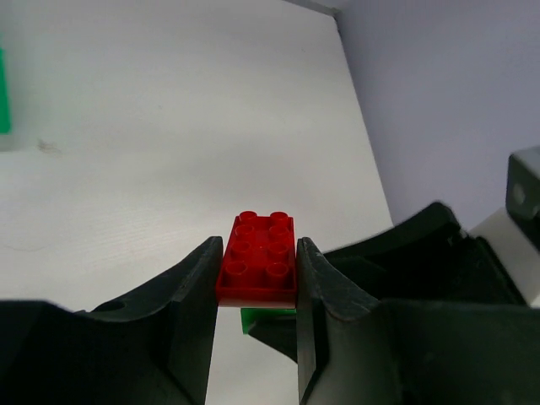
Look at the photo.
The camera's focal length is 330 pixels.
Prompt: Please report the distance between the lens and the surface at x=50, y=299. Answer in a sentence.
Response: Along the camera's viewing axis, the surface at x=50, y=299 is 304 millimetres out.

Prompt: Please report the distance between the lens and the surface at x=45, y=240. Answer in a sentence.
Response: Along the camera's viewing axis, the surface at x=45, y=240 is 310 millimetres out.

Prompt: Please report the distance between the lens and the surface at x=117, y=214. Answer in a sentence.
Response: Along the camera's viewing axis, the surface at x=117, y=214 is 358 millimetres out.

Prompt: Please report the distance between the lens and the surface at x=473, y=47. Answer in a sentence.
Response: Along the camera's viewing axis, the surface at x=473, y=47 is 602 millimetres out.

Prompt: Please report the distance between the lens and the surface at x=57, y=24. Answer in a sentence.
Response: Along the camera's viewing axis, the surface at x=57, y=24 is 354 millimetres out.

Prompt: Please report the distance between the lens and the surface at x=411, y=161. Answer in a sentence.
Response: Along the camera's viewing axis, the surface at x=411, y=161 is 727 millimetres out.

